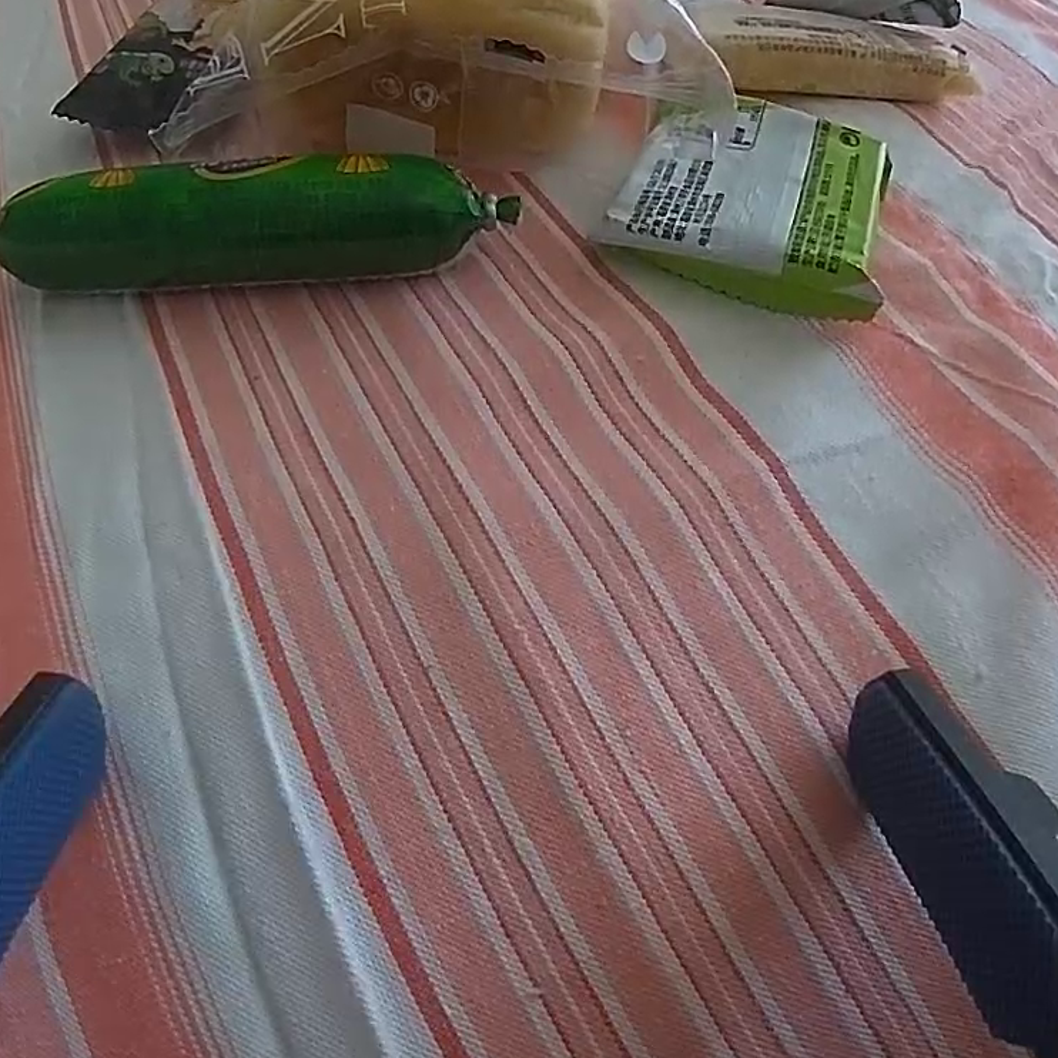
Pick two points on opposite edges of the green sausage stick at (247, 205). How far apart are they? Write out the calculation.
Actual size ≈ 2.2 cm
Opposite edges: (245, 161), (251, 282)
Size in pixels = √((251 - 245)² + (282 - 161)²) = 121 px
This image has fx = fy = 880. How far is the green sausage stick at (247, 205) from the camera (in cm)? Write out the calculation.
Distance = focal length × actual size / size in pixels = 880 × 2.2 / 121 = 16.0 cm
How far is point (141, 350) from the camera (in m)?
0.151
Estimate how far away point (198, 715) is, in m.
0.111
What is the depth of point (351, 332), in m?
0.153
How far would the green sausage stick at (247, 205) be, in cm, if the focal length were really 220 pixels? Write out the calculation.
Distance = focal length × actual size / size in pixels = 220 × 2.2 / 121 = 4.0 cm
